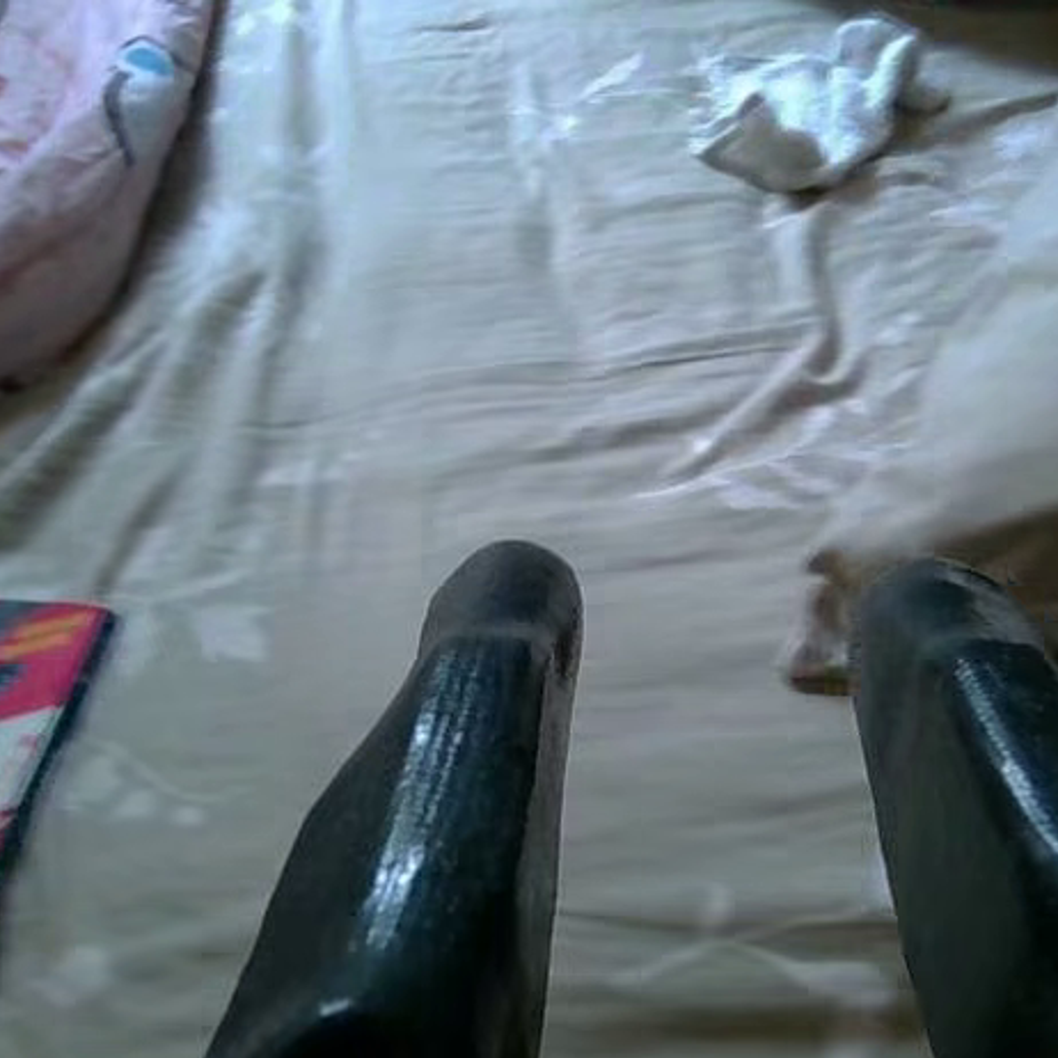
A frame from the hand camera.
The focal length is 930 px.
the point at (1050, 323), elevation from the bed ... 10 cm.
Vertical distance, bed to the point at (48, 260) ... 4 cm.
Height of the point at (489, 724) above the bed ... 30 cm.
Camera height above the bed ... 36 cm.
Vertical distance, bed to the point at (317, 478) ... 0 cm.
